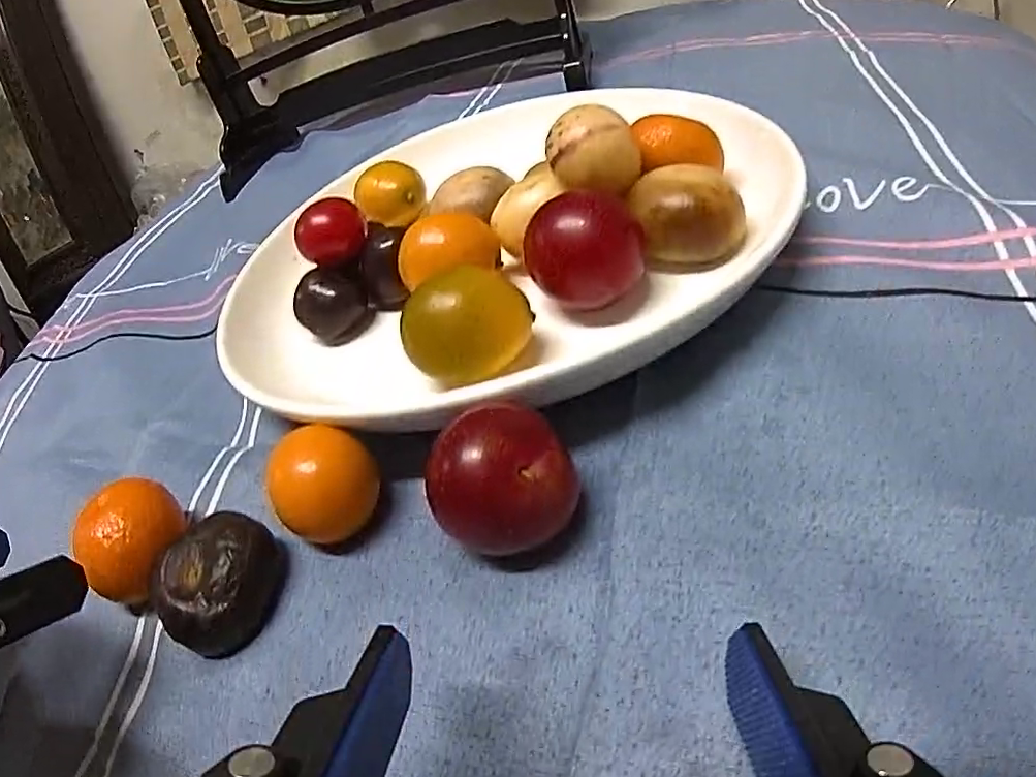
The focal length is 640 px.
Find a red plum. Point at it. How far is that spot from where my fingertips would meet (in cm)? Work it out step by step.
Where the fingertips would meet: pixel (577, 651), depth ~ 12.9 cm
Red plum: pixel (501, 479), depth ~ 14.9 cm
Ahead = object depth - fingertip depth = 14.9 - 12.9 = 2.0 cm
Right of the fingertips ~ -1.8 cm
Down from the fingertips ~ -3.6 cm
Distance = sqrt(ahead**2 + right**2 + down**2) = sqrt(2.0**2 + (-1.8)**2 + (-3.6)**2) = 4.5 cm
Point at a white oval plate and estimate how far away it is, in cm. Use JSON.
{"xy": [272, 361], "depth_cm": 23.7}
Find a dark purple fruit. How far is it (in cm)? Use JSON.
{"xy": [217, 583], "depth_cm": 16.1}
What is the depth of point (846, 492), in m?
0.154
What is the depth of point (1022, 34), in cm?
38.8
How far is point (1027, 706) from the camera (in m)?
0.106
